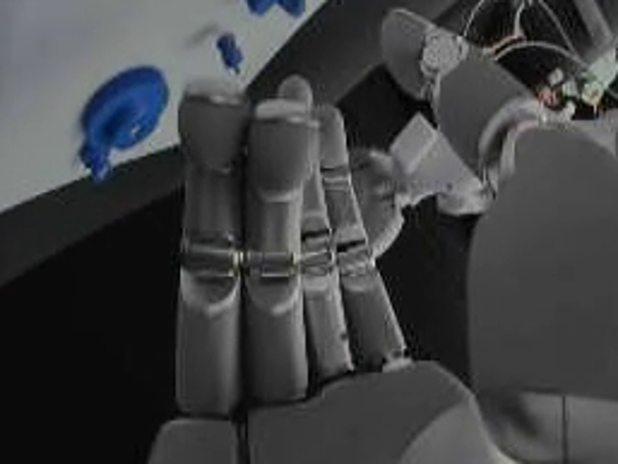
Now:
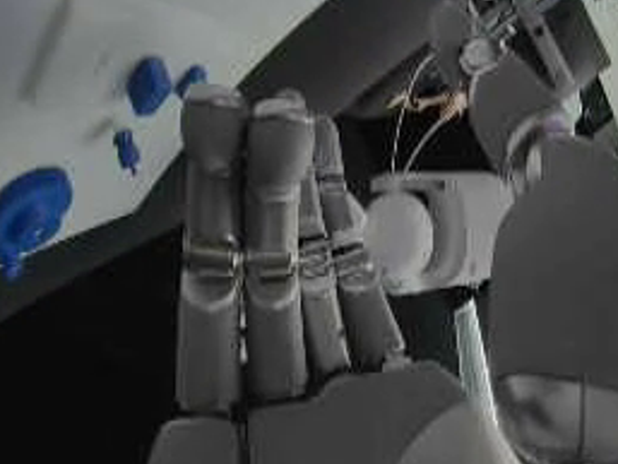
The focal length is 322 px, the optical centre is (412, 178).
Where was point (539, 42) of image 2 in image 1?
out of view
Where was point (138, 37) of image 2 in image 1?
out of view
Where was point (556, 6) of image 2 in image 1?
out of view
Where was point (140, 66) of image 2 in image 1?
out of view
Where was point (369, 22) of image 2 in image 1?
out of view
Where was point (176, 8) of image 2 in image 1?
out of view
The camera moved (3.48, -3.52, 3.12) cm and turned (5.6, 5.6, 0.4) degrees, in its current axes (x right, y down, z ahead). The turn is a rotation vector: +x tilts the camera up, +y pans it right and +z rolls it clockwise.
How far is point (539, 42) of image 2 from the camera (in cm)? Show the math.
Match in image 1: out of view, so can't triangulate
Estimated depth ~ 117.4 cm
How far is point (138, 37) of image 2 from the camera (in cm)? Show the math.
Match in image 1: out of view, so can't triangulate
Estimated depth ~ 11.8 cm
